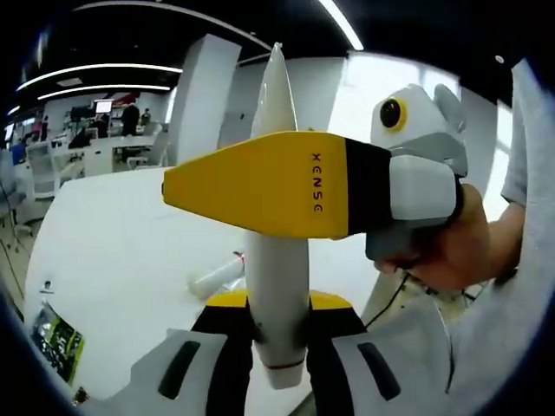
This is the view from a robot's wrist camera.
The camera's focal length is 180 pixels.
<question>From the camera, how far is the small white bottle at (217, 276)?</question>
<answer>307 mm</answer>
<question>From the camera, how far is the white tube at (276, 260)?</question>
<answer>77 mm</answer>
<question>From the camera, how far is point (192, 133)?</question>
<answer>2447 mm</answer>
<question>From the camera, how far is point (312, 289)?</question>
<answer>377 mm</answer>
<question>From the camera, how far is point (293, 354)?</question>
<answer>81 mm</answer>
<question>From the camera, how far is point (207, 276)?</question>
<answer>296 mm</answer>
